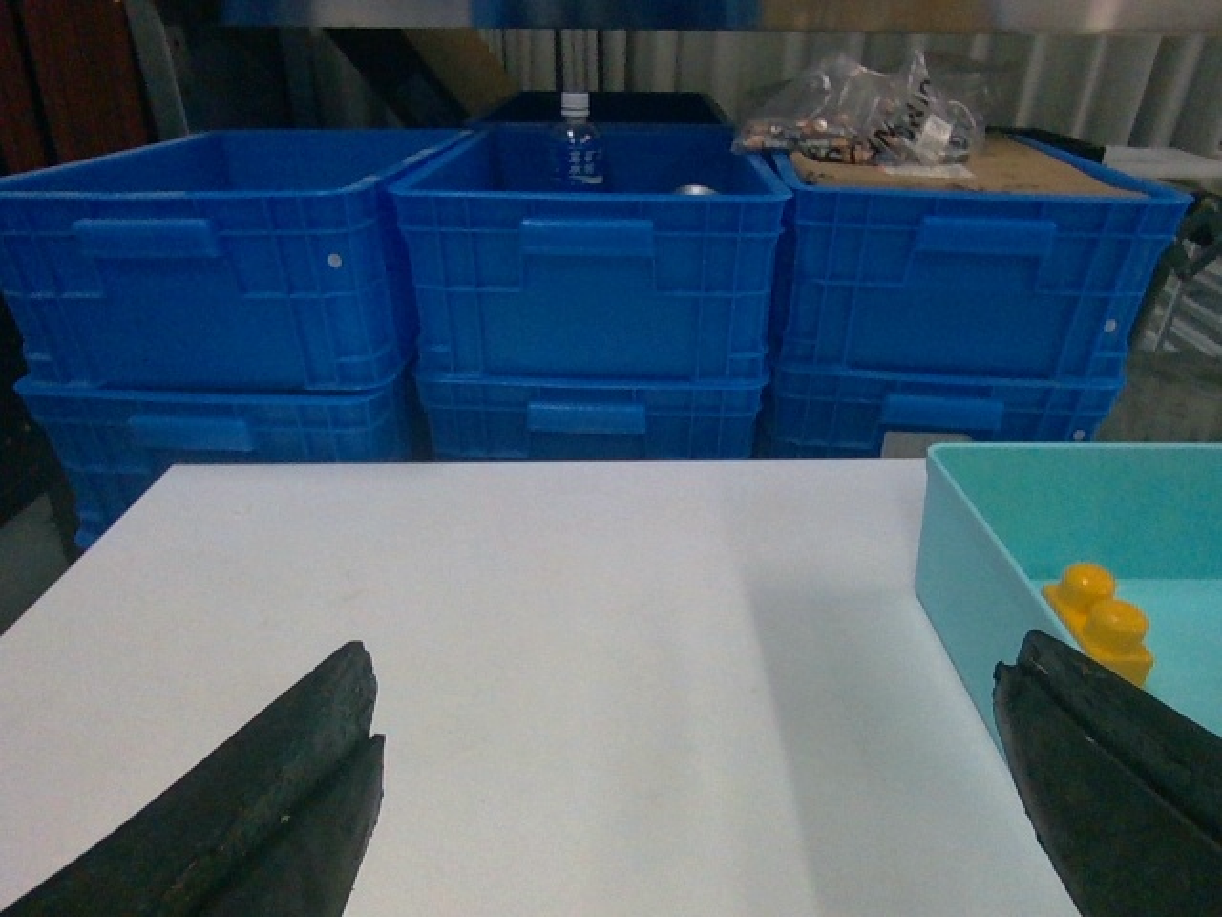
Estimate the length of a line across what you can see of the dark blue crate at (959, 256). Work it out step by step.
True span ≈ 30.1 cm
Endpoints: (793, 249), (1153, 266)
Span in the image = √((1153 - 793)² + (266 - 249)²) = 360 px
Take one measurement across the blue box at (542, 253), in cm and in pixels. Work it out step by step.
True span ≈ 28.9 cm
Endpoints: (410, 252), (771, 255)
Span in the image = √((771 - 410)² + (255 - 252)²) = 361 px
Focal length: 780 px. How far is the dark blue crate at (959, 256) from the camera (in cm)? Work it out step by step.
Depth = focal length × true span / span in the image = 780 × 30.1 / 360 = 65.2 cm
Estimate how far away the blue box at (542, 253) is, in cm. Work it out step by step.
Depth = focal length × true span / span in the image = 780 × 28.9 / 361 = 62.4 cm
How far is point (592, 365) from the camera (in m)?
0.67
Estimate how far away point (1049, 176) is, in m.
0.75
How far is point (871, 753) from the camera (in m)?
0.39
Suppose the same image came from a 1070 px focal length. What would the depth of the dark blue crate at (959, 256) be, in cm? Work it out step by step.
Depth = focal length × true span / span in the image = 1070 × 30.1 / 360 = 89.5 cm
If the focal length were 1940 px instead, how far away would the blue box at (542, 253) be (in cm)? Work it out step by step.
Depth = focal length × true span / span in the image = 1940 × 28.9 / 361 = 155.3 cm
